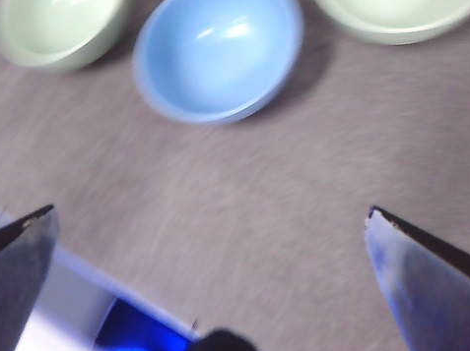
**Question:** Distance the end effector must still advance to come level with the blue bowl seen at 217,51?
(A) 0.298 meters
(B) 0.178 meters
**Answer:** (A)

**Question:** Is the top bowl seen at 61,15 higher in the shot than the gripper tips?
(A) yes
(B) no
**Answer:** (A)

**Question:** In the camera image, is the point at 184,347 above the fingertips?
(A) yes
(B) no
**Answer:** (B)

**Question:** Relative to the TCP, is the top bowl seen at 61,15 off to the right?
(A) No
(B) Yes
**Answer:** (A)

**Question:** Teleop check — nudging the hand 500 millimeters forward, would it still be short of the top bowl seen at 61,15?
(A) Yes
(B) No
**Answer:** (B)

